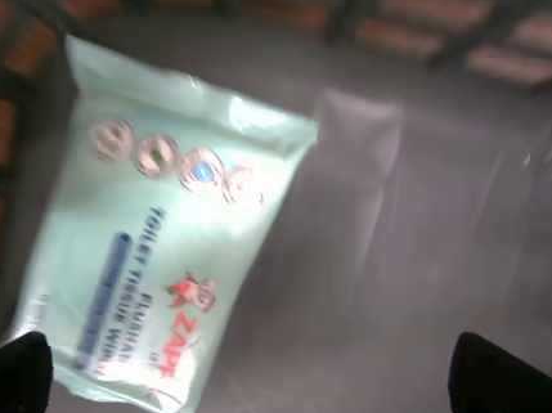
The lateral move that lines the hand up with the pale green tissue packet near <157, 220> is 2.8 centimeters to the left.
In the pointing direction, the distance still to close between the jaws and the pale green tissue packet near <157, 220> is 5.1 centimeters.
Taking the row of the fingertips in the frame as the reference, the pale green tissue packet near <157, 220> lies above it.
